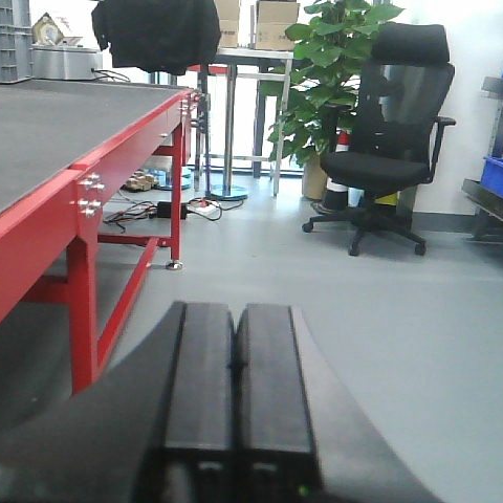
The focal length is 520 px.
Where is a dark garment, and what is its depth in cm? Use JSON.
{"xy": [157, 33], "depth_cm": 244.3}
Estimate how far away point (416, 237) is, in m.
2.803
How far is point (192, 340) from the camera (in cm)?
10.3
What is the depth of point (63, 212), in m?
0.783
